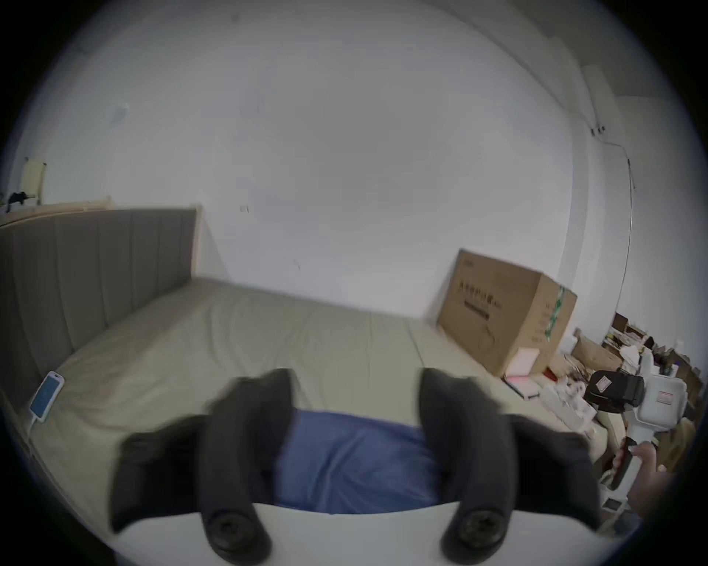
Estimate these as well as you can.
**Which is the more faraway one, the surface at (361, 207) or the surface at (377, 311)?**
The surface at (377, 311).

**Camera-to-surface at (233, 330) range? Report lengths in metres.**
About 0.629 m.

**depth of the surface at (502, 291)
Report lengths in metres.**
About 0.839 m.

**I want to know how far the surface at (413, 354) is from the camera. Report lengths in metres.**
About 0.812 m.

**Give the depth of the surface at (357, 127) relative to the camera. Report lengths in metres.**
About 0.905 m.

**What is the true 3D distance from the surface at (357, 127) to the surface at (377, 311)? Report lengths in metres.**
About 1.043 m.

